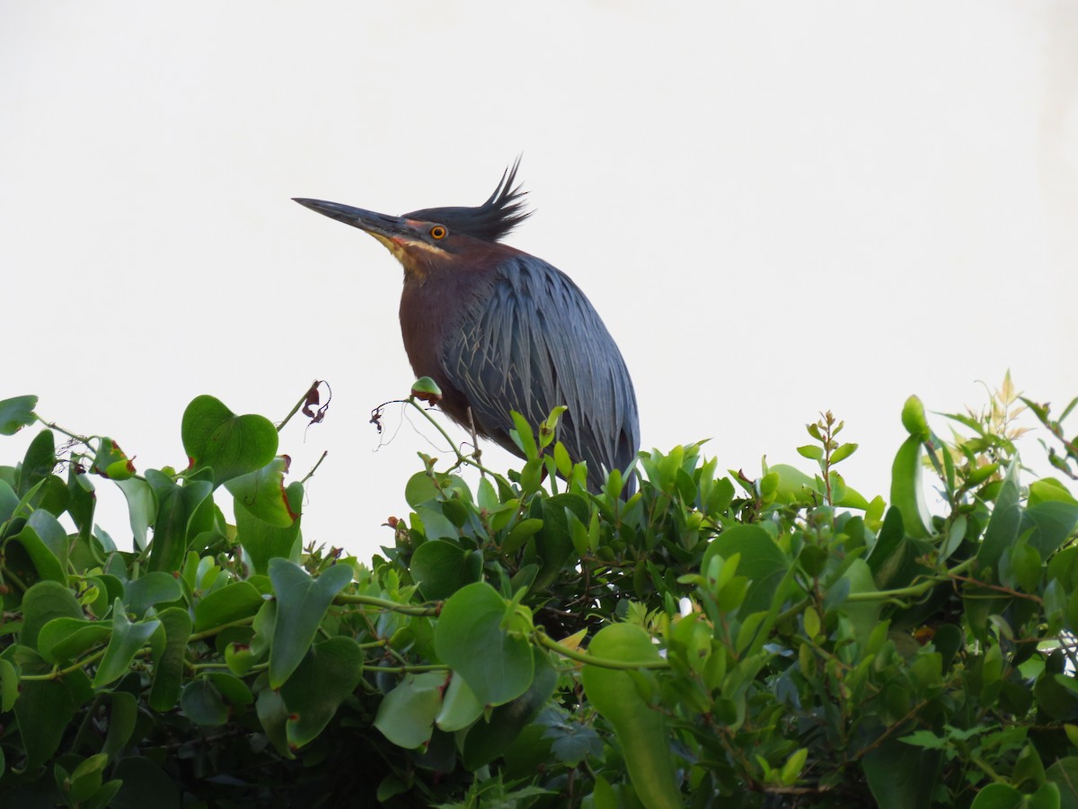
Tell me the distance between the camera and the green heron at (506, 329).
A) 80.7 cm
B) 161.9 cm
A
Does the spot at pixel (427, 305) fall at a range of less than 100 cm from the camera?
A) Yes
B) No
A
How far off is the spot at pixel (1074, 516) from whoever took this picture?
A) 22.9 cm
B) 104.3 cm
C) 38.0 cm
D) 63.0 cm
C
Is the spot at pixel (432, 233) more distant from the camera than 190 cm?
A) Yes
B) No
B
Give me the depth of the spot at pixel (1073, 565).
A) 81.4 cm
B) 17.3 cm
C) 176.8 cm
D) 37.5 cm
D
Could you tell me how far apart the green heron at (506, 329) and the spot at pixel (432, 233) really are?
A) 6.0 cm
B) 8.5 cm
B
